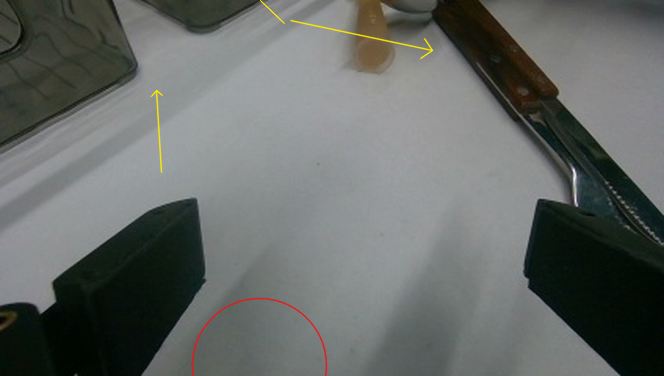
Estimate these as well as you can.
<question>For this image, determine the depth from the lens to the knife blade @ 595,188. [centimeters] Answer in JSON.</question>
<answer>{"answer_cm": 14.7}</answer>
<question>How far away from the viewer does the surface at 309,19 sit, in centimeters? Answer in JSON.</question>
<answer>{"answer_cm": 20.3}</answer>
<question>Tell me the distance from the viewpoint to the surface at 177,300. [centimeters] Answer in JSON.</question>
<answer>{"answer_cm": 7.5}</answer>
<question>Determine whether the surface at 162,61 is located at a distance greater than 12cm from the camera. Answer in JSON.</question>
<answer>{"answer": true}</answer>
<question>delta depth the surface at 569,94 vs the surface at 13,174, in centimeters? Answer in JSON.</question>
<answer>{"answer_cm": 6.7}</answer>
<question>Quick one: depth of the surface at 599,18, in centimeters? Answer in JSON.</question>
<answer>{"answer_cm": 24.8}</answer>
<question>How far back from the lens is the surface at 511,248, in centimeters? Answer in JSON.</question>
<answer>{"answer_cm": 13.2}</answer>
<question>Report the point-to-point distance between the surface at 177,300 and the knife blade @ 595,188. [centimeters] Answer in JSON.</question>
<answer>{"answer_cm": 16.7}</answer>
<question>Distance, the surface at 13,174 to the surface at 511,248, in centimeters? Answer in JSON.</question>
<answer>{"answer_cm": 19.0}</answer>
